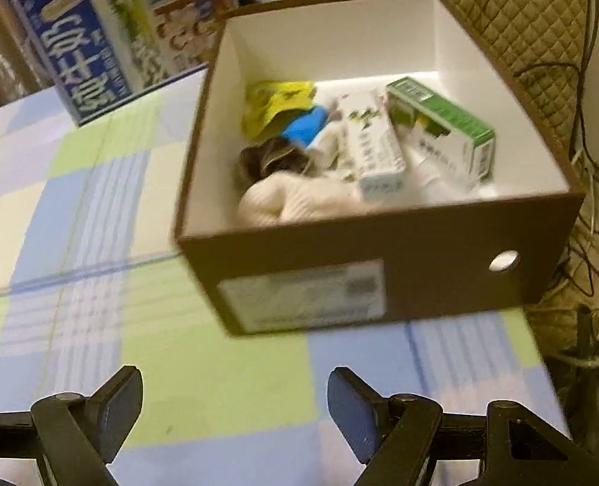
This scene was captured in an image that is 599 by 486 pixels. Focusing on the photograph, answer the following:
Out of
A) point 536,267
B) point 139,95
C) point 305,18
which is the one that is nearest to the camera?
point 536,267

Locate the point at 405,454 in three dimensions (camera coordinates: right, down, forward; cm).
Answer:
(2.0, 3.7, 7.3)

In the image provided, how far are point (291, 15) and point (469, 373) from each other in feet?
1.33

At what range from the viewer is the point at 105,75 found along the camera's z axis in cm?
55.1

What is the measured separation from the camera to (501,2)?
0.64 m

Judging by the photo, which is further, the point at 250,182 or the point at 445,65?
the point at 445,65

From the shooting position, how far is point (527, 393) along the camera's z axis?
276mm

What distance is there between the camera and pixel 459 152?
0.38 m

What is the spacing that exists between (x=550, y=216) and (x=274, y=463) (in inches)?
9.06

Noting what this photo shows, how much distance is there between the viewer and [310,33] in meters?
0.49

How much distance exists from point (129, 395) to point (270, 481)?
193 mm

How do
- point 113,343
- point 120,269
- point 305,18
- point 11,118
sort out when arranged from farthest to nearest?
point 11,118
point 305,18
point 120,269
point 113,343

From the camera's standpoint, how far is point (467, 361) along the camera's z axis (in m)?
0.30

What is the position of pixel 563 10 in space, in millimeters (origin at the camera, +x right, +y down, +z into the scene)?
(478, -408, 630)

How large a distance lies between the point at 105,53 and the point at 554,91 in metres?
0.77

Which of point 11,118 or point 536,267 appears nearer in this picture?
point 536,267

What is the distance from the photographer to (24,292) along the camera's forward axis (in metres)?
0.40

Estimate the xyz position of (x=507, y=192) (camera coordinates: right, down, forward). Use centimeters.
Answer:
(18.1, -4.5, 36.6)

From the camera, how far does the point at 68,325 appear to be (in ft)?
1.21

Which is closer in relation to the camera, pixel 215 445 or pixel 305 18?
pixel 215 445

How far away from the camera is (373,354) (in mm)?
315

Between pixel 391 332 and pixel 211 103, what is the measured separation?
0.23 meters

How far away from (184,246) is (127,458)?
0.16m
